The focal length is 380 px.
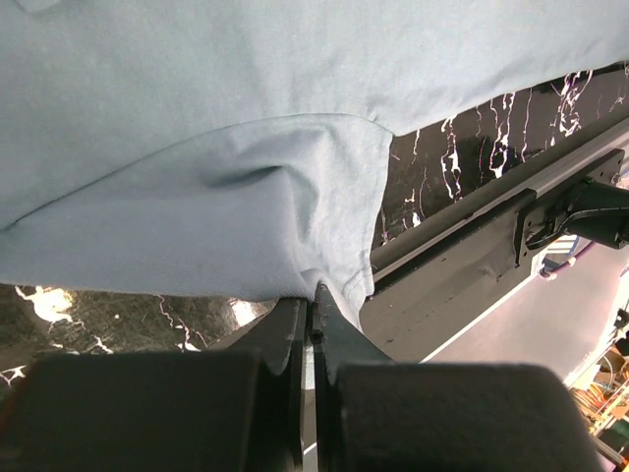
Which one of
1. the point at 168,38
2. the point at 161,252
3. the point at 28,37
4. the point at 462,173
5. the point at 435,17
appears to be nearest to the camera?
the point at 28,37

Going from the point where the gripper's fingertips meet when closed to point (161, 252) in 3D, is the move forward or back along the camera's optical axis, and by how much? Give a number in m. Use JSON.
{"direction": "forward", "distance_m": 0.039}

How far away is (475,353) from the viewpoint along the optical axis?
464mm

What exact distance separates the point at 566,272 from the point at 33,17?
616 mm

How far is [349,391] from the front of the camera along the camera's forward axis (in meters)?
0.033

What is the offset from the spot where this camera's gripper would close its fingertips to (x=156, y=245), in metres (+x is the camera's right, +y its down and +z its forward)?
(-0.076, -0.017, 0.037)

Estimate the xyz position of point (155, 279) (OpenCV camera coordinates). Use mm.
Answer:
(-81, 20, 193)

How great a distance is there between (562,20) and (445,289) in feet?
0.819

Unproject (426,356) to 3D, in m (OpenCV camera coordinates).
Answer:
(0.115, 0.122, 0.398)

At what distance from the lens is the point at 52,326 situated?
0.617ft

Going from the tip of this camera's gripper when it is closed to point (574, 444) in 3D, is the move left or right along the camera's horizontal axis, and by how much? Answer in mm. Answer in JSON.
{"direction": "right", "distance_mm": 22}

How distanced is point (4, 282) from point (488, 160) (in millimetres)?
345

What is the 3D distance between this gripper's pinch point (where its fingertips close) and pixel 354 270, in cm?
12.8

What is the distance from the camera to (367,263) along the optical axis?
279 mm

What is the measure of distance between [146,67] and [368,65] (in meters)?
0.125

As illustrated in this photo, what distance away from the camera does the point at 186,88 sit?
179 mm

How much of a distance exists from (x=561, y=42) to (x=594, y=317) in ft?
1.851

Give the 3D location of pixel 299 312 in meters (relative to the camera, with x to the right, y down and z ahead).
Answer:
(-0.005, 0.020, 0.106)

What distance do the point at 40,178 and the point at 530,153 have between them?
0.388 meters

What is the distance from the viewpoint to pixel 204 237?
19.3 cm

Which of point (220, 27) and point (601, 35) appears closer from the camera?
point (220, 27)

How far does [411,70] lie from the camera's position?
0.811 ft

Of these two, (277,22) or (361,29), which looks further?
(361,29)

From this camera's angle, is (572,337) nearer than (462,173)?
No

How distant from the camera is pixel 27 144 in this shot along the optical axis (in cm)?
15.4

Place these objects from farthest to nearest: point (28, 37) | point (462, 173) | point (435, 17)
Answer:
1. point (462, 173)
2. point (435, 17)
3. point (28, 37)

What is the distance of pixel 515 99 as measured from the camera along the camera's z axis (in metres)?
0.322
